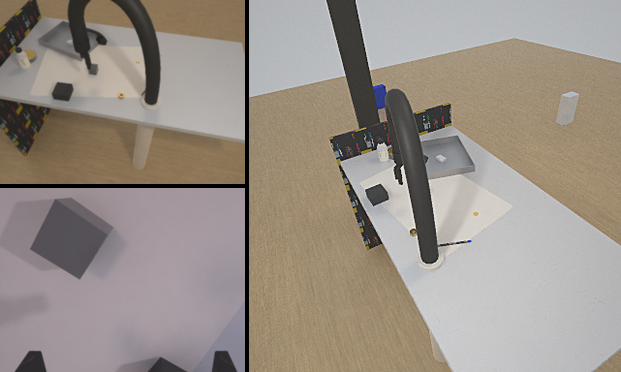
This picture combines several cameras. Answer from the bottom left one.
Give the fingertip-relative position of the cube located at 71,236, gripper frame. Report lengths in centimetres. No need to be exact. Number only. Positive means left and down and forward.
(4, -5, 8)
